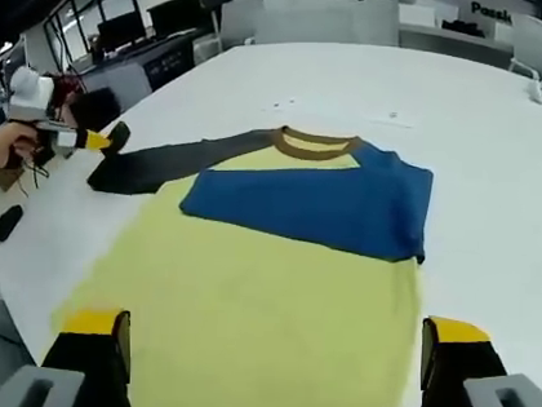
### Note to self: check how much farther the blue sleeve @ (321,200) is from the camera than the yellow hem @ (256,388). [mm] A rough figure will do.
129 millimeters

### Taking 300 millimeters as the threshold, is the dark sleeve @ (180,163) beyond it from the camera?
yes

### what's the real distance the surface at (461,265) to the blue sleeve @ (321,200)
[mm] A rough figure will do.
172 millimeters

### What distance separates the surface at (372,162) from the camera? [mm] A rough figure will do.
340 millimeters

